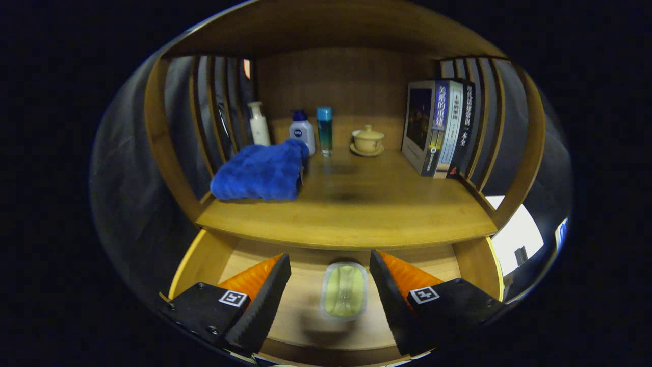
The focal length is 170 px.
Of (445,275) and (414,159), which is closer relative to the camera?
(445,275)

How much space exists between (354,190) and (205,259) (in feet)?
0.977

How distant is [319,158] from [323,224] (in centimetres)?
22.5

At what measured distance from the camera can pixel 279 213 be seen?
23.3cm

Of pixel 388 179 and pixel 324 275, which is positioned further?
pixel 388 179

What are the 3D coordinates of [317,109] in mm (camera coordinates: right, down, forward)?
(-19, -186, 335)

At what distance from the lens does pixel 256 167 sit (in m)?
0.252

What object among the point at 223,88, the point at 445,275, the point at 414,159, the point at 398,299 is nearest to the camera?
the point at 398,299

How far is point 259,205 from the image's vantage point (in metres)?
0.249

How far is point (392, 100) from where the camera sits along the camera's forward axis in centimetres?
35.3

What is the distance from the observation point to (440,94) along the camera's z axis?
0.648ft

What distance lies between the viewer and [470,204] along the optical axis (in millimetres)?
212

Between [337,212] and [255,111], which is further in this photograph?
[255,111]

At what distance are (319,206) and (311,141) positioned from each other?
21.0 centimetres

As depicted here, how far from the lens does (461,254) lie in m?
0.213

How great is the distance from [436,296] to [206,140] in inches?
14.23

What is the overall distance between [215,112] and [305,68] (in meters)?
0.251

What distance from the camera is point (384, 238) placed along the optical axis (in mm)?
183

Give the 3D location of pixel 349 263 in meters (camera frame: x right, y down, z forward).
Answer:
(0.040, 0.156, 0.252)

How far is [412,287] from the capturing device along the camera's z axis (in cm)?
7.1

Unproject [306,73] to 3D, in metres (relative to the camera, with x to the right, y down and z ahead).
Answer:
(-0.052, -0.320, 0.333)

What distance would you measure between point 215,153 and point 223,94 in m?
0.144

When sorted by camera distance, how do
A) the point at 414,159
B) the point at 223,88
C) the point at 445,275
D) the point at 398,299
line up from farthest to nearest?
the point at 414,159
the point at 223,88
the point at 445,275
the point at 398,299
